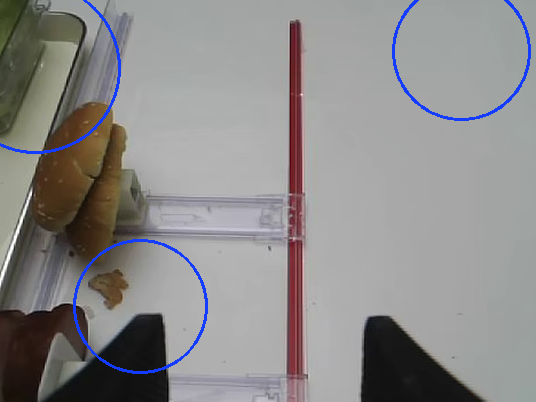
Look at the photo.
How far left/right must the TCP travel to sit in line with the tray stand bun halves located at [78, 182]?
Left: 4.1 inches.
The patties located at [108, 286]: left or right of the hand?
Left.
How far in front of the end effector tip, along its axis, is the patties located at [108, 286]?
Roughly 8.9 inches.
